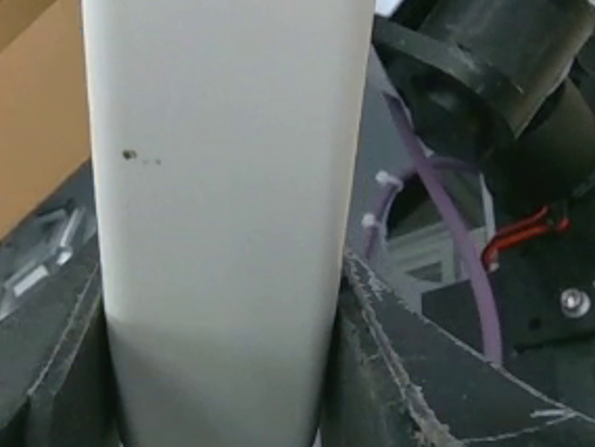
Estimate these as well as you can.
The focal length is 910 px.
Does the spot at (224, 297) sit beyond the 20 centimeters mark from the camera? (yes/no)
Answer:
No
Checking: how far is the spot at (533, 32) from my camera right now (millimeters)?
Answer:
382 millimeters
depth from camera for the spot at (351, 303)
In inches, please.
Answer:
4.4 inches
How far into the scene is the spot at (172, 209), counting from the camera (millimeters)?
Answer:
98 millimeters
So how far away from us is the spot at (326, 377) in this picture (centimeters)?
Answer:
12.5 centimeters
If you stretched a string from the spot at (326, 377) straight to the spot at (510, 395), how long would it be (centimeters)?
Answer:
4.3 centimeters
